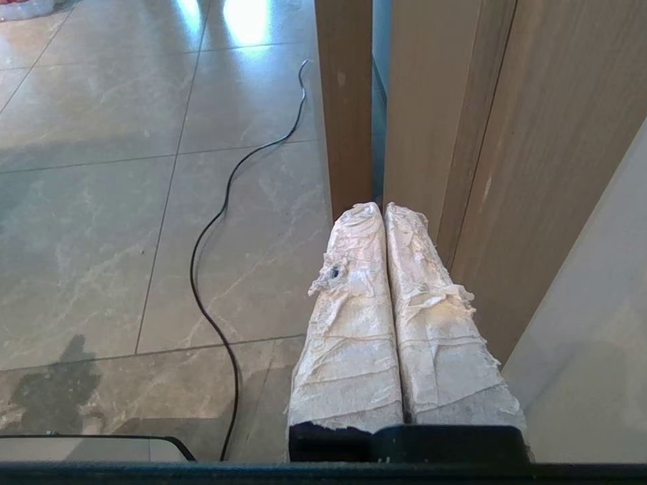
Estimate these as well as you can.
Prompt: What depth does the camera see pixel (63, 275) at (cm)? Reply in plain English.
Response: Along the camera's viewing axis, pixel (63, 275) is 98.6 centimetres out.

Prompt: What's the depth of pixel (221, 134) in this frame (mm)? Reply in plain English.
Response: In this image, the depth of pixel (221, 134) is roughly 1295 millimetres.

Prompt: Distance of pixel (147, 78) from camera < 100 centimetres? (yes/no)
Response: no

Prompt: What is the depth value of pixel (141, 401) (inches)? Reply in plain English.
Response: From the viewpoint of this photo, pixel (141, 401) is 31.1 inches away.

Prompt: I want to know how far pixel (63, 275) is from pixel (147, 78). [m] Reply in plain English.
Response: Between pixel (63, 275) and pixel (147, 78), the distance is 0.844 metres.

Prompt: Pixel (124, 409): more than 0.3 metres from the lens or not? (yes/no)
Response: yes

